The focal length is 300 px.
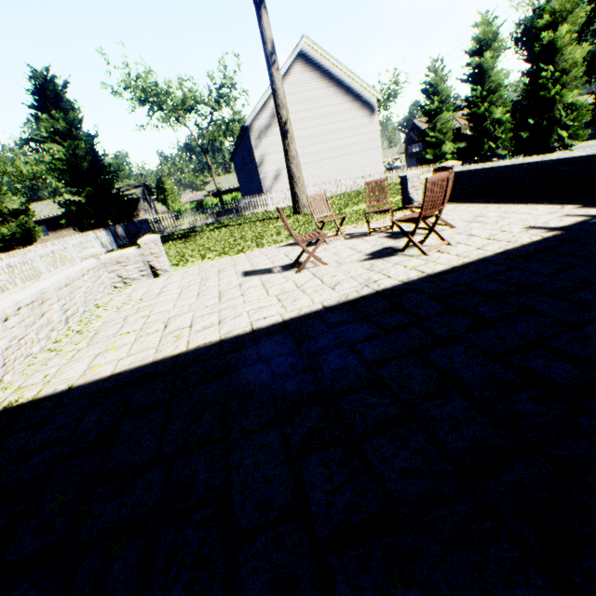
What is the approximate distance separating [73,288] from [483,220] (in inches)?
315

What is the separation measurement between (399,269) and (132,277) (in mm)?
6405

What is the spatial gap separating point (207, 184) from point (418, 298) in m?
54.4

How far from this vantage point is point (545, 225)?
4.67 metres

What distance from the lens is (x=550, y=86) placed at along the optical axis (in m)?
19.3

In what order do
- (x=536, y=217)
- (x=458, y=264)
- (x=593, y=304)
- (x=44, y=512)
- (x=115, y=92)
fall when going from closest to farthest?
(x=44, y=512)
(x=593, y=304)
(x=458, y=264)
(x=536, y=217)
(x=115, y=92)

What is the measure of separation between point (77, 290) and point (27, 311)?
1.58 meters

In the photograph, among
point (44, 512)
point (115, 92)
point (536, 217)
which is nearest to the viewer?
point (44, 512)

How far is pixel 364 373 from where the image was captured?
229cm

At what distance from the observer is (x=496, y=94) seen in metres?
23.8

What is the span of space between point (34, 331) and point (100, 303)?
2110 millimetres

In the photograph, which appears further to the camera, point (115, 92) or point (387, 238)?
point (115, 92)

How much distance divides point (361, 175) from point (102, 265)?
72.0 feet

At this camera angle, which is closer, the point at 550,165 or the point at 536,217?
the point at 536,217

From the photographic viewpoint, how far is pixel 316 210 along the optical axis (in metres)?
7.00

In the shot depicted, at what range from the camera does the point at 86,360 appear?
369 centimetres

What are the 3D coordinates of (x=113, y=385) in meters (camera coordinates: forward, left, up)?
(2.98, 1.85, -0.87)

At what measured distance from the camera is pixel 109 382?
10.0 feet

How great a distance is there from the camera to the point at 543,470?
54.2 inches

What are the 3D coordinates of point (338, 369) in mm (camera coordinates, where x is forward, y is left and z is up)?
(2422, -329, -579)

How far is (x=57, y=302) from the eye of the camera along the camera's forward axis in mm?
5043

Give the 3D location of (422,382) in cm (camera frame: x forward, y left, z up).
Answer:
(208, -87, -59)
